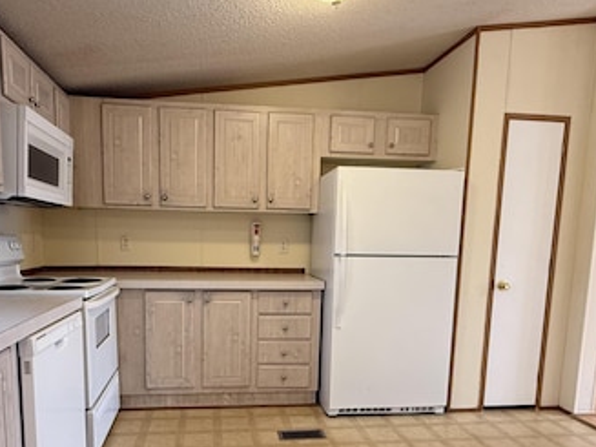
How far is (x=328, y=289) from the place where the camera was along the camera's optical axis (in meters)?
3.20

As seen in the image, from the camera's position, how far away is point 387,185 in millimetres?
3125

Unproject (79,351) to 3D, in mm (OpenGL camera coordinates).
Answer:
(-1045, -611, -2103)

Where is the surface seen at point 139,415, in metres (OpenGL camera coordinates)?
(-1.08, -1.30, -2.95)

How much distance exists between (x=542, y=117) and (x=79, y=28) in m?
2.86

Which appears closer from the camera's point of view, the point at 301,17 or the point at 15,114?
the point at 15,114

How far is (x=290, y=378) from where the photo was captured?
127 inches

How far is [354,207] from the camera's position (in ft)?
10.1

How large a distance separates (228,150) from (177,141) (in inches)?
14.5

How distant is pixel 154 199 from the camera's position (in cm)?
343

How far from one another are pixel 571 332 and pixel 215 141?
285cm

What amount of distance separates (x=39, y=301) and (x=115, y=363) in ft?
3.48

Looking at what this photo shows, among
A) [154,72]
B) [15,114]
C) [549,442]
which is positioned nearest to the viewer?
[15,114]

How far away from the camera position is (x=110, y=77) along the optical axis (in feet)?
10.8

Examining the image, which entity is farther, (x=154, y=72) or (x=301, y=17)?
(x=154, y=72)

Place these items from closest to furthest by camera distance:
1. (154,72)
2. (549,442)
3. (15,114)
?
(15,114) < (549,442) < (154,72)

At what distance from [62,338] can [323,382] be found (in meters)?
1.92

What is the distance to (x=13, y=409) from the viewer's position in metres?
1.44

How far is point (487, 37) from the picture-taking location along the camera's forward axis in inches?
131

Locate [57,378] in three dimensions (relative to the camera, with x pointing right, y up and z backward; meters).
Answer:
(-0.99, -0.64, -1.78)

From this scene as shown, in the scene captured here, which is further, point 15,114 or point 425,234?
point 425,234

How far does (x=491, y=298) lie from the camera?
3.31 meters

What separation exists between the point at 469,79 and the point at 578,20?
0.76 metres
